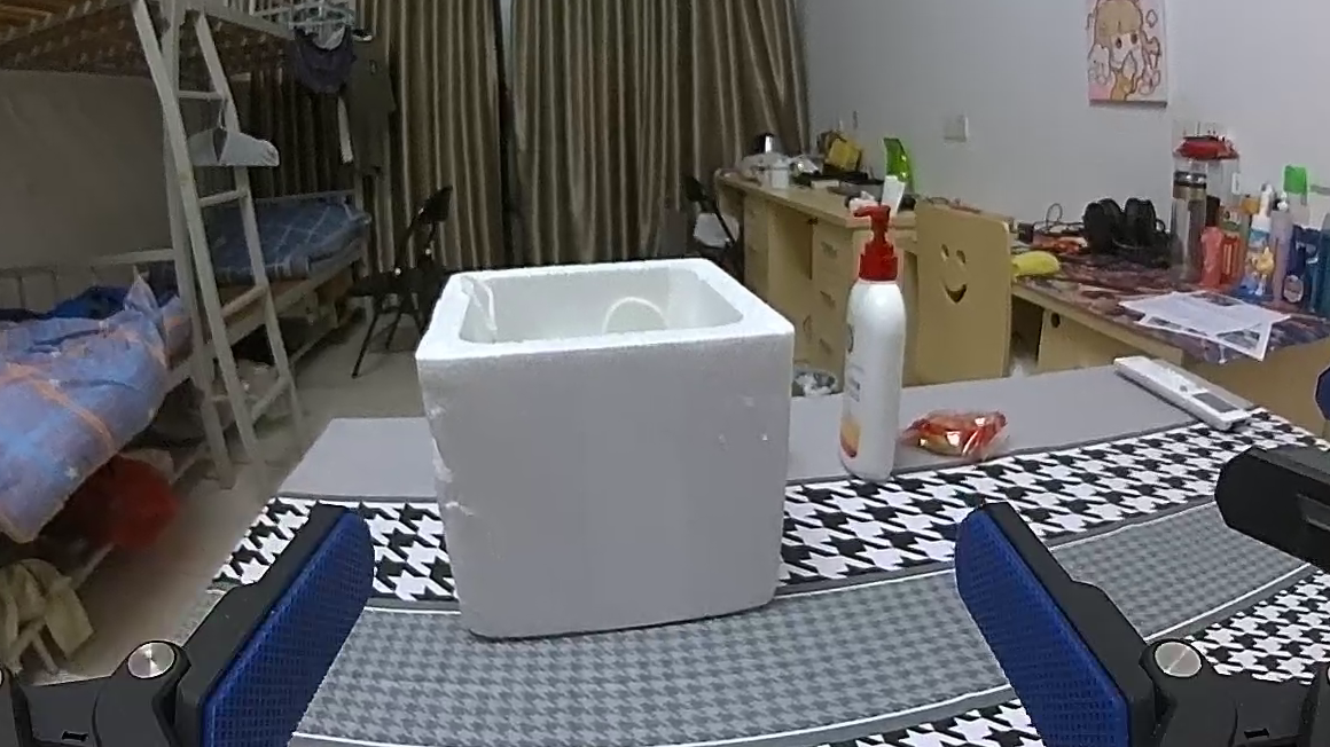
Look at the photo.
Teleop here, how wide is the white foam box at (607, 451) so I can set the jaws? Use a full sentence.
Edge to edge, the white foam box at (607, 451) spans 167 mm.
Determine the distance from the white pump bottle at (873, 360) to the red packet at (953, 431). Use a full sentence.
The white pump bottle at (873, 360) and the red packet at (953, 431) sit about 117 mm from each other.
